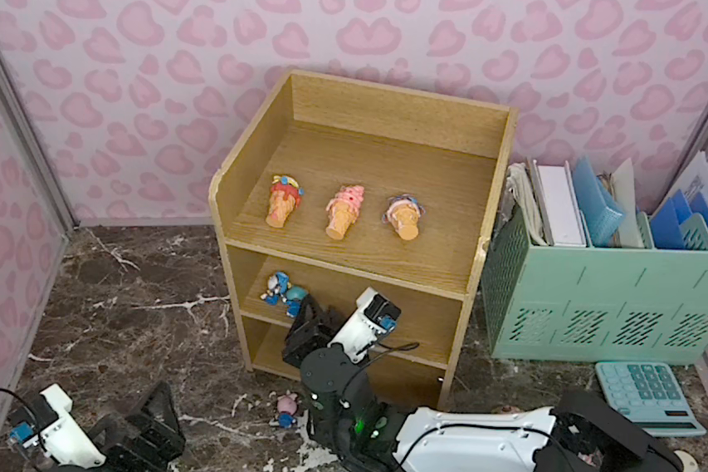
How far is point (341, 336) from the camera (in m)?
0.756
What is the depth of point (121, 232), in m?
1.233
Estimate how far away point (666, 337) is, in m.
0.963
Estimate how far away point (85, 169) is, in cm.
118.4
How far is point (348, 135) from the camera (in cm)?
90.2
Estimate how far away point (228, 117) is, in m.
1.093
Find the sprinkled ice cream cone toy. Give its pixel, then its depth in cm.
(286, 194), 77.2 cm
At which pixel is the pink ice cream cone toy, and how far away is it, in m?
(341, 210), 0.757 m
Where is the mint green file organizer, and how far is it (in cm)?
(544, 302), 90.9 cm
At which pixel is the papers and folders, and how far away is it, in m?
(570, 204), 0.881 m
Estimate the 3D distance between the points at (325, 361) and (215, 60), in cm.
59.4
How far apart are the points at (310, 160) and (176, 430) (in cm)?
41.2
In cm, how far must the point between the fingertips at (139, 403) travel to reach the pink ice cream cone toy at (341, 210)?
32.6
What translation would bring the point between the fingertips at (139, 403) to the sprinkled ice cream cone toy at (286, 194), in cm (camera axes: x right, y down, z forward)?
16.3, -24.5, 6.6
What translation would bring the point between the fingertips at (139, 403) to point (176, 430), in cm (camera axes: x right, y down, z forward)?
5.9, 1.3, -6.7
